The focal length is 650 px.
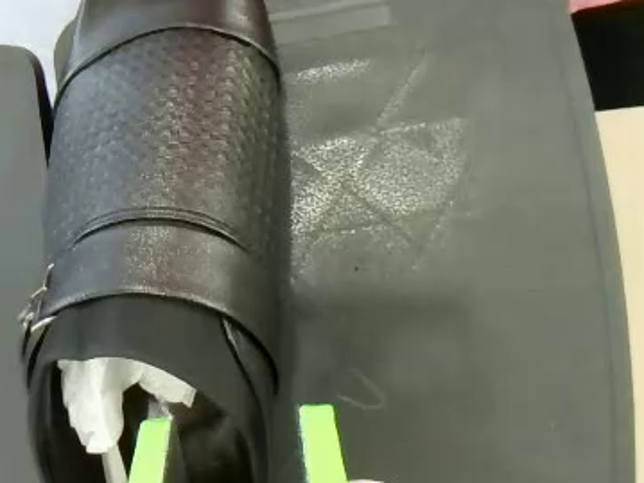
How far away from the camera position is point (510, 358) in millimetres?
245

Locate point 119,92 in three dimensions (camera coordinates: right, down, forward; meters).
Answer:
(-0.061, -0.046, 0.188)

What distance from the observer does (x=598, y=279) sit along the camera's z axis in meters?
0.244

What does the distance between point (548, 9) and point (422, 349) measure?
0.144m

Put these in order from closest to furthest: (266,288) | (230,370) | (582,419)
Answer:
1. (230,370)
2. (266,288)
3. (582,419)

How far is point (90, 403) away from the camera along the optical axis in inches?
6.62

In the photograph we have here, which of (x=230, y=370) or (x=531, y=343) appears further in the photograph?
(x=531, y=343)

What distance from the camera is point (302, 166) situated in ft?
0.807

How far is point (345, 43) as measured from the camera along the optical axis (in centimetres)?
24.5

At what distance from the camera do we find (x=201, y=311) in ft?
0.512

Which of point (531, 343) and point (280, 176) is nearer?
point (280, 176)

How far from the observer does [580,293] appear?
24.5 cm

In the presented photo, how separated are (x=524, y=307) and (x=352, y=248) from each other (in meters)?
0.071

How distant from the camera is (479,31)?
0.801 ft

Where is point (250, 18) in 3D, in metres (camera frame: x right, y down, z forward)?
(-0.022, -0.073, 0.204)

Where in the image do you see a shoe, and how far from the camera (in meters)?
(164, 171), 0.174 meters

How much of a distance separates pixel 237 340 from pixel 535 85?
16.1 centimetres

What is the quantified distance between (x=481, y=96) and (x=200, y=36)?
112 millimetres
